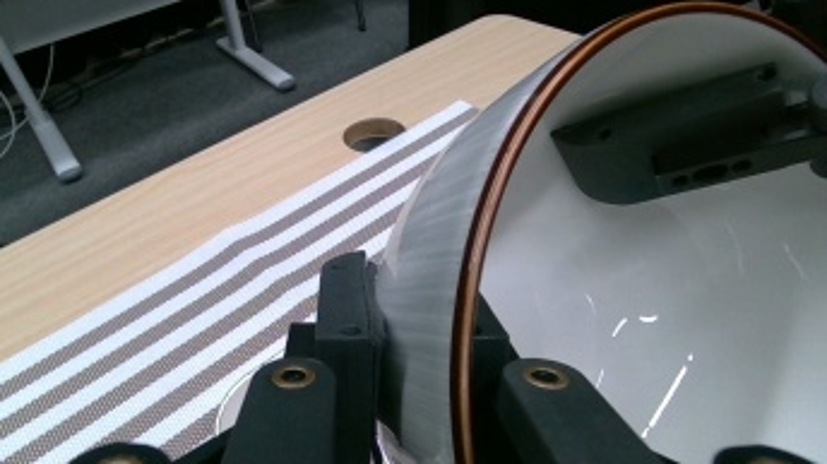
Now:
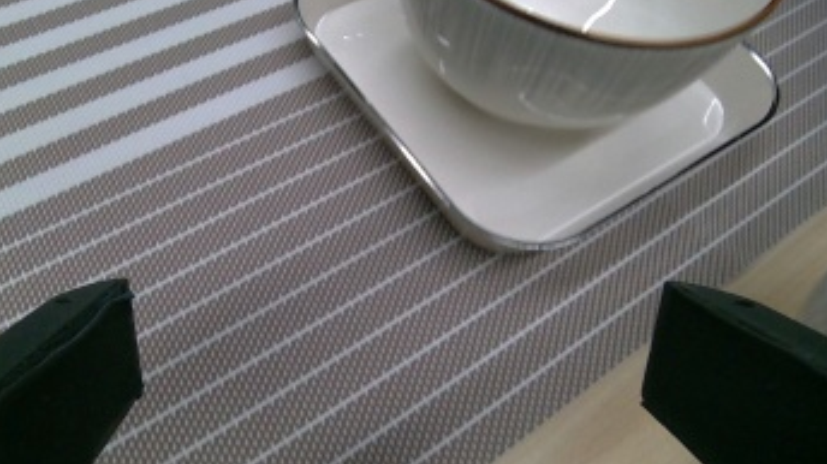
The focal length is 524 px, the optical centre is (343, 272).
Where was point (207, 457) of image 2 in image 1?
out of view
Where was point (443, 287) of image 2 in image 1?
out of view
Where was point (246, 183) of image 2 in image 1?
out of view
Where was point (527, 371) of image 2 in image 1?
out of view
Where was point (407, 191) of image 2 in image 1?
out of view
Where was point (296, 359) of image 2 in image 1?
out of view
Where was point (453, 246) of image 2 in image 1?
out of view
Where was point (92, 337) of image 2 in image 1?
on the gripper
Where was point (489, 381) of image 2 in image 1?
out of view
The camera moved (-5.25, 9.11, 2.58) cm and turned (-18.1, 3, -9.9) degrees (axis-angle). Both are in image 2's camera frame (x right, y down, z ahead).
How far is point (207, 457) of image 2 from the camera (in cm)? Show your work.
Match in image 1: out of view, so can't triangulate
Estimated depth ≈ 14.8 cm
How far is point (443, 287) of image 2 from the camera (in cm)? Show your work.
Match in image 1: out of view, so can't triangulate
Estimated depth ≈ 17.5 cm
